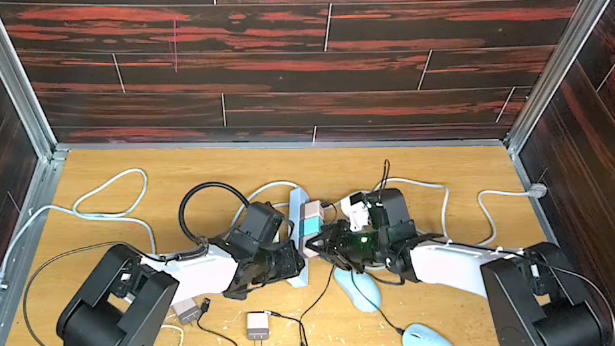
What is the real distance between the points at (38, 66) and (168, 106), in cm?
29.2
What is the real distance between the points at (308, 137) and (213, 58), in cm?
33.0
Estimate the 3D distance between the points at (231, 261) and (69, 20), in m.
0.626
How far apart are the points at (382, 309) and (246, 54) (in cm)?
58.9
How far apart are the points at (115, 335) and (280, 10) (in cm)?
70.4
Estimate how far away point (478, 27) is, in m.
0.993
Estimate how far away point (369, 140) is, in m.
1.231
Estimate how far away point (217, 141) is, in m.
1.265
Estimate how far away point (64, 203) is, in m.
1.105
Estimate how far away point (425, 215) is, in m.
1.097
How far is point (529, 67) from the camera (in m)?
1.088
